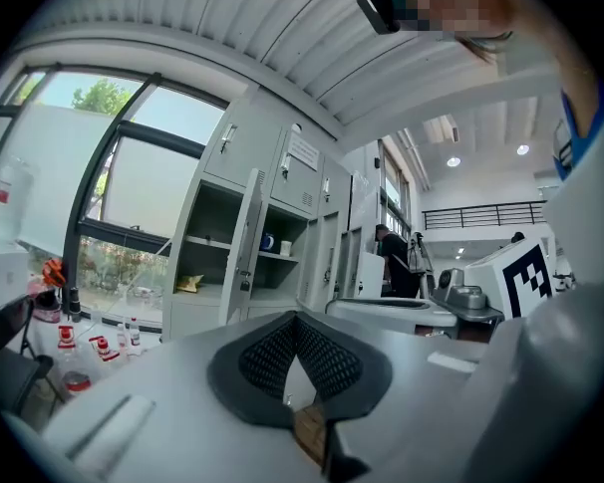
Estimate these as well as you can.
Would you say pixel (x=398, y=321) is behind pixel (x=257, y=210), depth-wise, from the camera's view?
no
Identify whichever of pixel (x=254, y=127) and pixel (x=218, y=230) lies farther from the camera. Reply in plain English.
pixel (x=218, y=230)
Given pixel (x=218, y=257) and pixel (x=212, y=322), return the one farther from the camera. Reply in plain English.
It's pixel (x=218, y=257).
